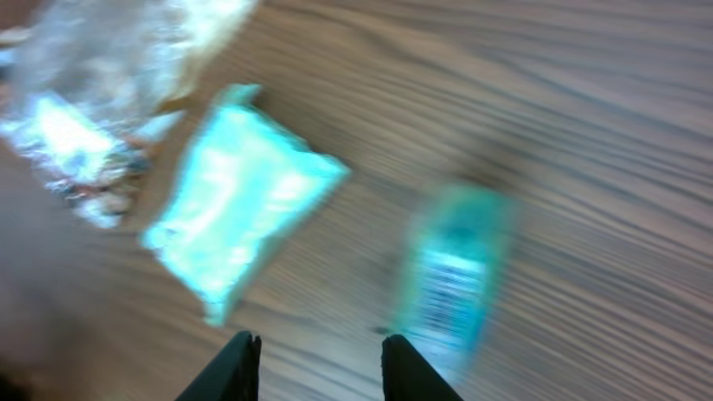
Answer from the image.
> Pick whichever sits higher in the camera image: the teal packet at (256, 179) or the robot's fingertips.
the teal packet at (256, 179)
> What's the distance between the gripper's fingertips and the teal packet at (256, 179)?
about 12.2 cm
